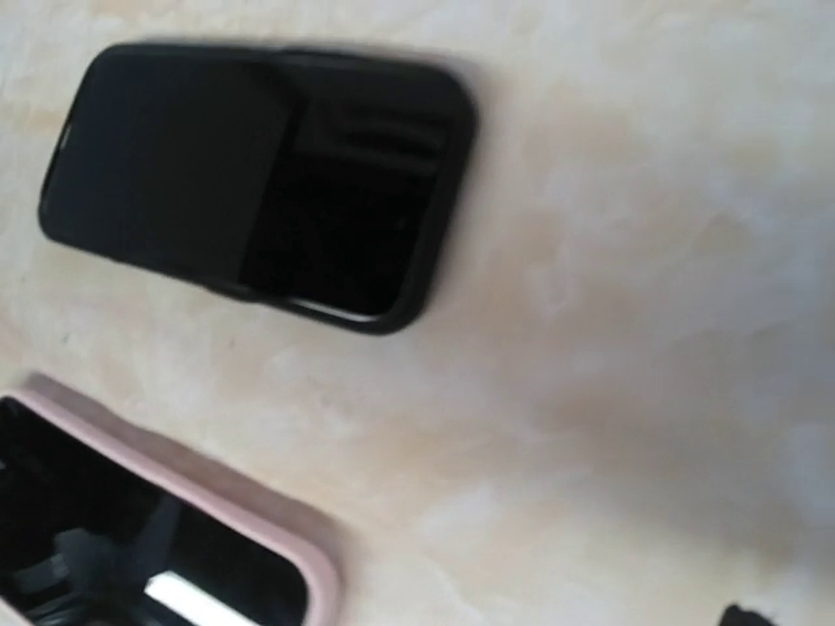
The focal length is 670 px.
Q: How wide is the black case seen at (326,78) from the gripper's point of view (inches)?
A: 3.0 in
